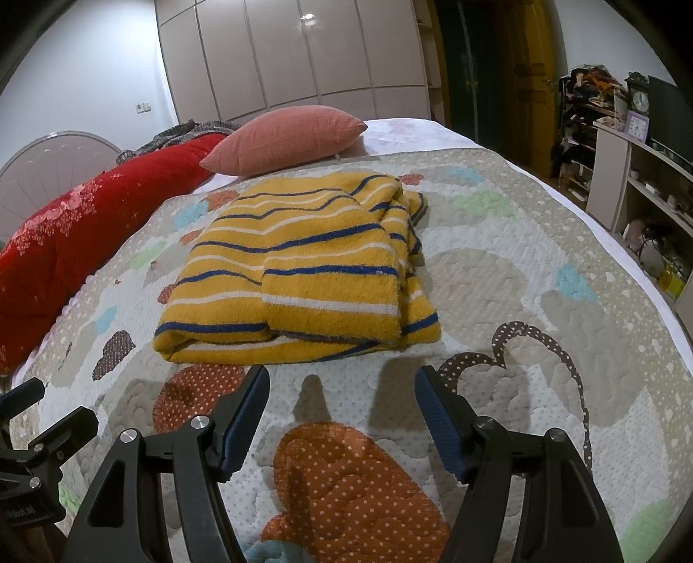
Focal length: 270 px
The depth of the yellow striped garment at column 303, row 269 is 15.7 cm.
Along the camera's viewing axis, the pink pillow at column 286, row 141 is 53.4 cm out.
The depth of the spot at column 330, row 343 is 16.4 cm.
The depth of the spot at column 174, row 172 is 63.2 cm.
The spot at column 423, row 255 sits 24.0 cm from the camera.
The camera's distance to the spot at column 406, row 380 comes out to 15.2 cm.
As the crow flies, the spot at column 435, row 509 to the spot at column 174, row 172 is 91.4 cm.
